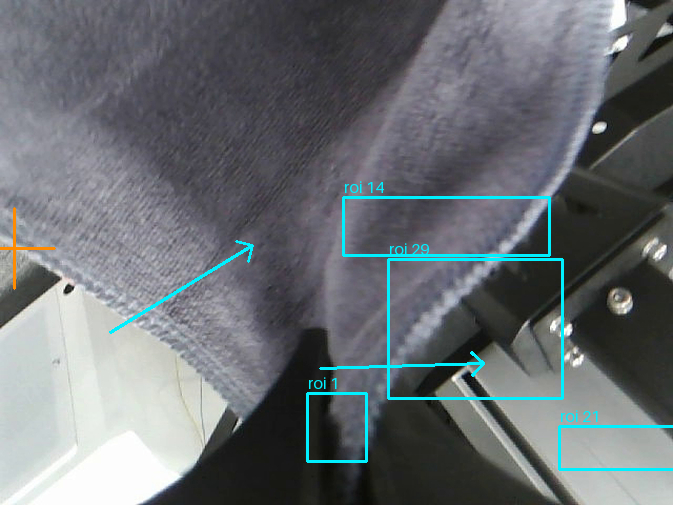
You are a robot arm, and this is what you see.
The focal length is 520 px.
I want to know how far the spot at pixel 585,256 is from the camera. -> 21.0 centimeters
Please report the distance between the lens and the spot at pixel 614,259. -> 20.4 centimeters
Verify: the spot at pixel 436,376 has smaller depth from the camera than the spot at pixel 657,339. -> No
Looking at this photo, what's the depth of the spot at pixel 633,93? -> 28.0 centimeters
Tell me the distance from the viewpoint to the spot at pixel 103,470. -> 68.9 centimeters
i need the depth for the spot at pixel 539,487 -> 31.8 centimeters
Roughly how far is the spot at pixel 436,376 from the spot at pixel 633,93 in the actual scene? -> 19.9 centimeters
